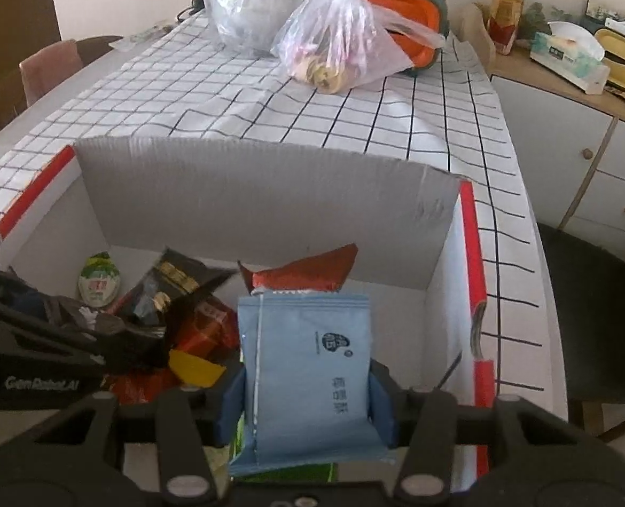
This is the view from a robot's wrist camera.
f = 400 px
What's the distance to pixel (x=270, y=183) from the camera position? Depth: 25.2 cm.
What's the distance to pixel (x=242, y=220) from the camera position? Depth: 27.6 cm.
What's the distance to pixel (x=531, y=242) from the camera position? Depth: 33.9 cm.
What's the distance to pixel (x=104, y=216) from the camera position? Depth: 29.3 cm.
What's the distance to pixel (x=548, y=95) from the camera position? Depth: 61.4 cm.
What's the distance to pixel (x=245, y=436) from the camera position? Depth: 12.1 cm.
